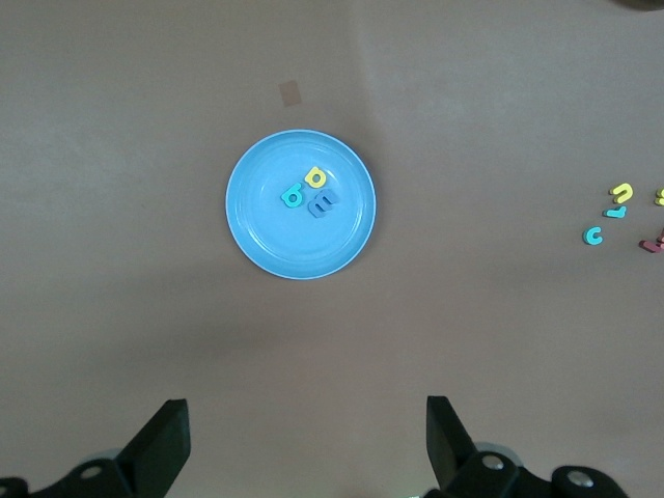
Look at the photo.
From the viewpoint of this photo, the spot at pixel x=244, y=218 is 54.5 cm away.
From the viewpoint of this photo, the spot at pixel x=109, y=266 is 56.6 cm away.
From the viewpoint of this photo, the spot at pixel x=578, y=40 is 51.8 cm away.
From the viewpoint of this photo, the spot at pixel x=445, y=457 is 12.2 cm away.
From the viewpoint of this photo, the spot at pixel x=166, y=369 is 59.8 cm away.
